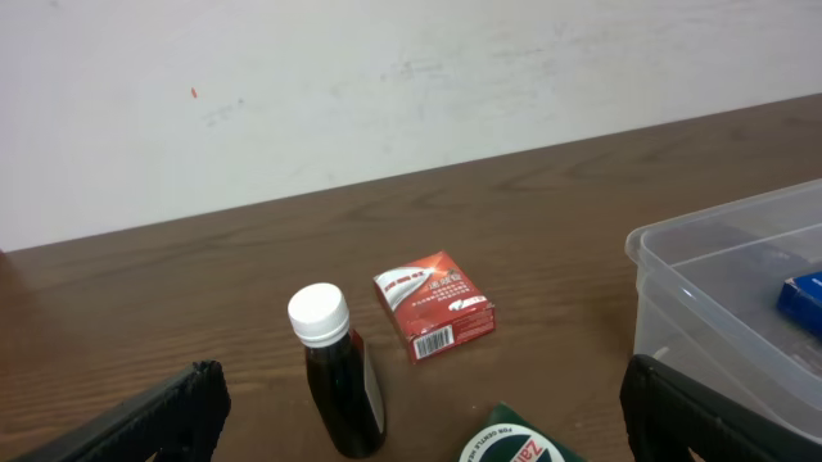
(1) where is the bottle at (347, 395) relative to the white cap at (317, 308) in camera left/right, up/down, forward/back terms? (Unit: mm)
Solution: right: 13mm, down: 52mm, forward: 14mm
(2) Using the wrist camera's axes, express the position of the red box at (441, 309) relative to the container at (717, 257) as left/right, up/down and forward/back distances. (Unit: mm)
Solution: left: 183mm, down: 42mm, forward: 38mm
